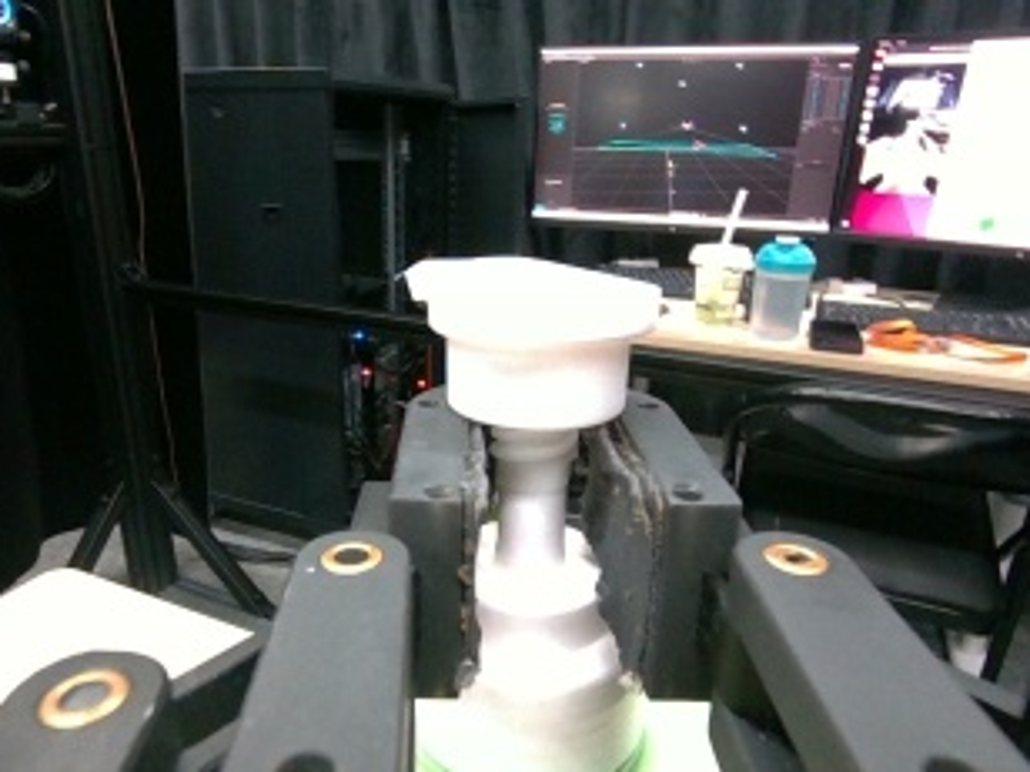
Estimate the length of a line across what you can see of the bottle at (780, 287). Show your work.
Real size ≈ 7.9 cm
Endpoints: (755, 283), (808, 292)
Size in the image = √((808 - 755)² + (292 - 283)²) = 54 px
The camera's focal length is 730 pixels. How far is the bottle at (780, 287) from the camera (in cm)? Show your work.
Depth = focal length · real size / size in the image = 730 · 7.9 / 54 = 106.8 cm
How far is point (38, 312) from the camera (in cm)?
151.9
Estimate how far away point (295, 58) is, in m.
2.29
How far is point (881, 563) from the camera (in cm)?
113.6
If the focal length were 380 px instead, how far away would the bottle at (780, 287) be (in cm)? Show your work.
Depth = focal length · real size / size in the image = 380 · 7.9 / 54 = 55.6 cm
